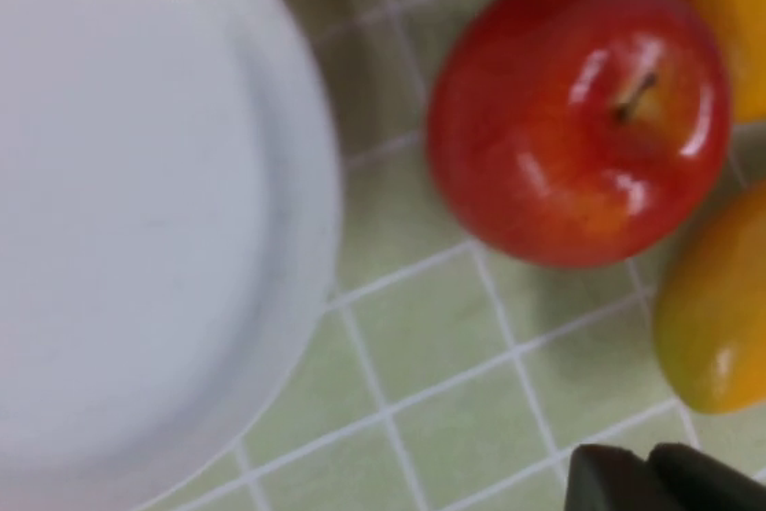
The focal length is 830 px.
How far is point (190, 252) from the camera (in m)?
0.252
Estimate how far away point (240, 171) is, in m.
0.253
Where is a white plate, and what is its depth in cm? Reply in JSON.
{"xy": [67, 241], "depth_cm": 24.6}
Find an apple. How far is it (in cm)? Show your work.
Position in the image: (577, 124)
Endpoints: (428, 130), (730, 130)
Size in pixels = 730 - 428 = 302 px
True size ≈ 7.6 cm
Depth = focal length · true size / size in pixels = 830 · 7.6 / 302 = 20.9 cm
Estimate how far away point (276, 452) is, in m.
0.262
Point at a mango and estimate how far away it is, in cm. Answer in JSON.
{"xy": [711, 316], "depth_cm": 24.1}
